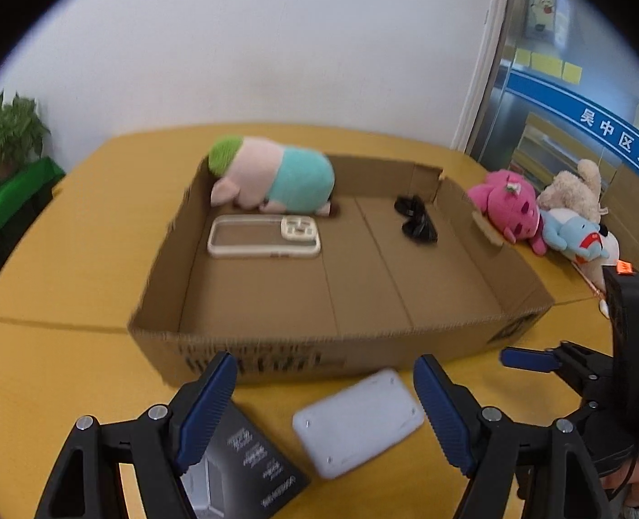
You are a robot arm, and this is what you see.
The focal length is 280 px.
Operator: Please report the distance between the lens and the surface at [423, 215]. [inches] Just the number.
Robot: 17.7
Operator: Quick sanity check: the surface at [489, 229] more than 30 inches out from the camera? Yes or no?
Robot: No
Operator: What distance separates the surface at [466, 382] from the surface at [543, 408]? [inches] Just the number.
Robot: 5.3
Operator: Give me the depth of the surface at [498, 70]. [inches] Just the number.
Robot: 29.0
Operator: Going by depth from the camera, is the surface at [258, 271] the nearer one relative to the surface at [448, 486]? Yes or no?
Robot: No
Operator: Find the depth of the surface at [466, 382]. [inches] Just the number.
Robot: 10.3
Operator: Along the viewing direction, how far away is the surface at [543, 408]? [inches] Just the number.
Robot: 9.1
